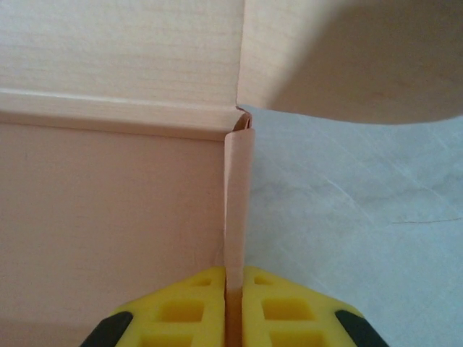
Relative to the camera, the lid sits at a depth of 5 inches.
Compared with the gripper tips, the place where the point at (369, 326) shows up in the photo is lower.
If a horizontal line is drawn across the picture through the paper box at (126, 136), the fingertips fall below it.
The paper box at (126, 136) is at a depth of 4 inches.
